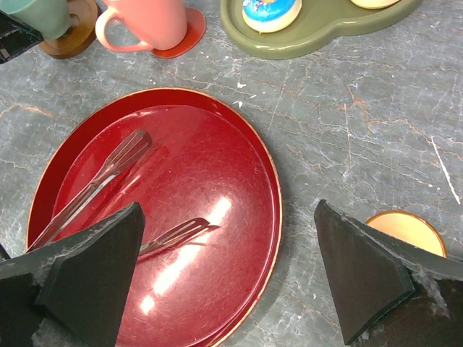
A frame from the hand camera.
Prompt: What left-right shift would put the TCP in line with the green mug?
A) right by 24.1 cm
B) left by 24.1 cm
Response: B) left by 24.1 cm

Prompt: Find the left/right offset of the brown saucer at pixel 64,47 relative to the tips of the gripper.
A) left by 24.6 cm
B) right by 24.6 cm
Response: A) left by 24.6 cm

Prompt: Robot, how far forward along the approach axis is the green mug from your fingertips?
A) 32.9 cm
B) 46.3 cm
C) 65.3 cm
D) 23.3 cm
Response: A) 32.9 cm

